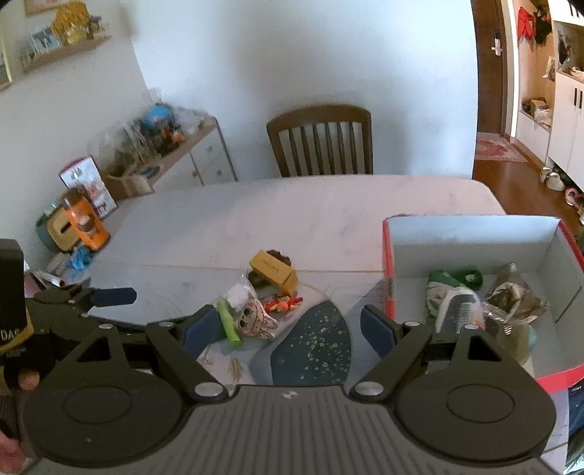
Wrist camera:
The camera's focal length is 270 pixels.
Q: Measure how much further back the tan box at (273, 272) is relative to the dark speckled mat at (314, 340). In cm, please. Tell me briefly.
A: 5.1 centimeters.
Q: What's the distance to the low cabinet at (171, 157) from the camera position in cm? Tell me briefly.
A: Estimated at 96.7 centimeters.
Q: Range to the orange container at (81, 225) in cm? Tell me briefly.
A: Somewhere near 55.7 centimeters.
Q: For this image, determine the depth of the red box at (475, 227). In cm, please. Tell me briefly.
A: About 28.3 centimeters.
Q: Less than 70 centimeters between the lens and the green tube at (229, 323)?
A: Yes
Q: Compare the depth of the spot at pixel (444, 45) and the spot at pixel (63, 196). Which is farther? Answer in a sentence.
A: The spot at pixel (444, 45) is further away.
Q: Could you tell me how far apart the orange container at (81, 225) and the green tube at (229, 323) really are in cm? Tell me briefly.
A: Roughly 52.1 centimeters in a straight line.
